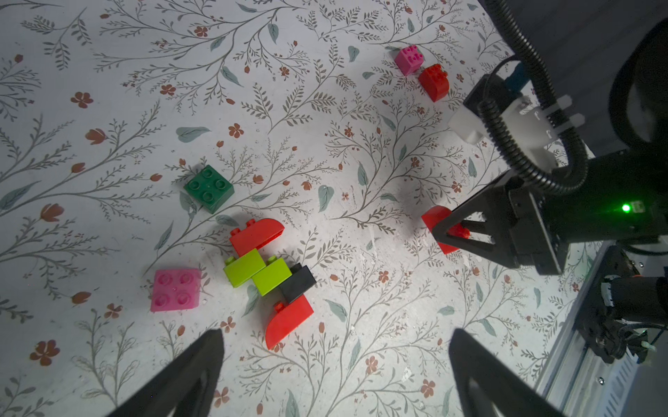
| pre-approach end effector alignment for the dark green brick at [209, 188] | Left by 12.0 cm / up by 0.1 cm. |
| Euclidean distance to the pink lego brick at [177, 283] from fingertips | 17.0 cm. |
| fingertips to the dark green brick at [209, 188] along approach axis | 14.8 cm. |
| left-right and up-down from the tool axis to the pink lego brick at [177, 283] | Left by 13.4 cm / down by 5.7 cm. |
